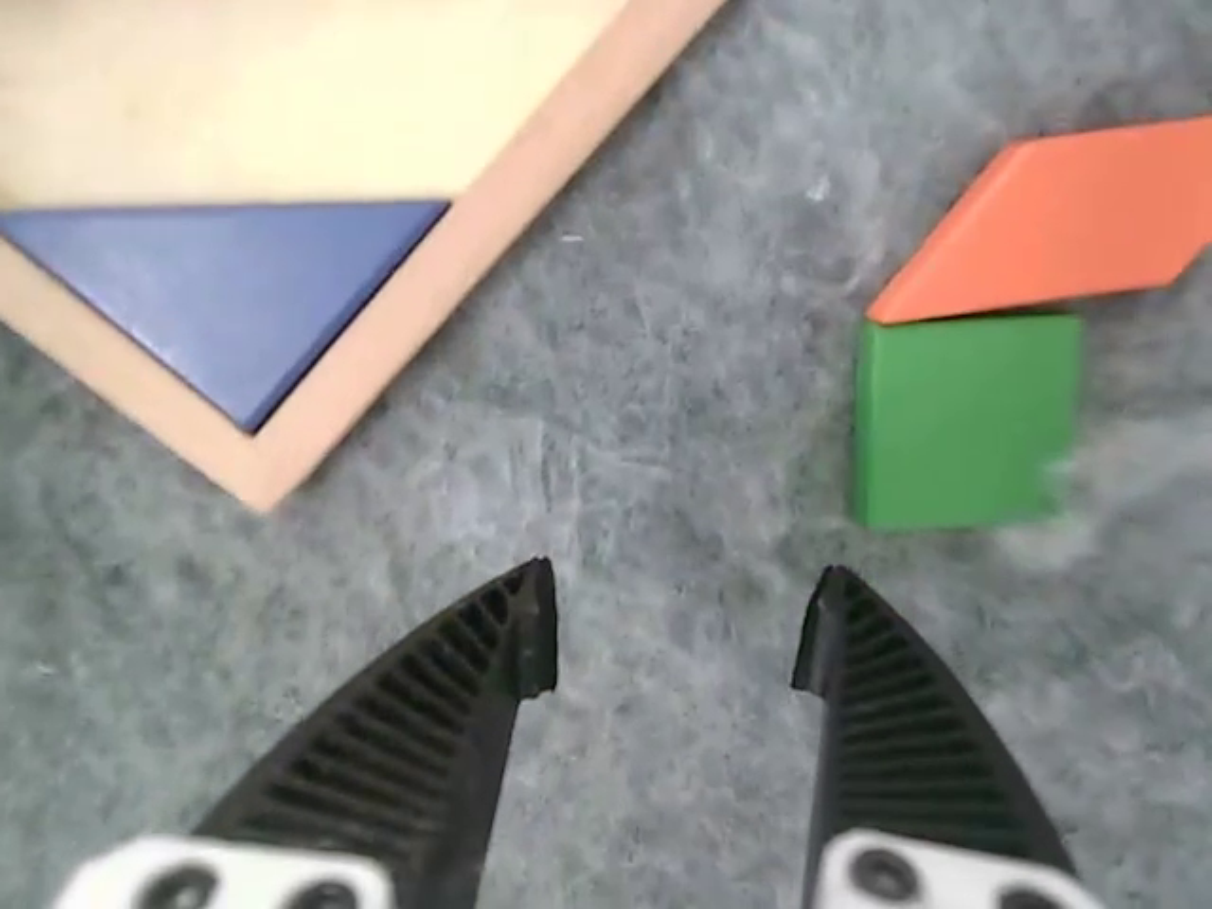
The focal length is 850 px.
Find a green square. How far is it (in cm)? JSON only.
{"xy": [964, 415], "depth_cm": 14.2}
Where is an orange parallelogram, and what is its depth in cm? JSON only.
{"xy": [1061, 220], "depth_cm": 13.4}
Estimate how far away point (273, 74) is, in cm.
13.0
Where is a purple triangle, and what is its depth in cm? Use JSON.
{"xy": [228, 285], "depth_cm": 13.1}
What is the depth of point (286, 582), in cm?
15.2
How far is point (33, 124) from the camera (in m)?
0.129
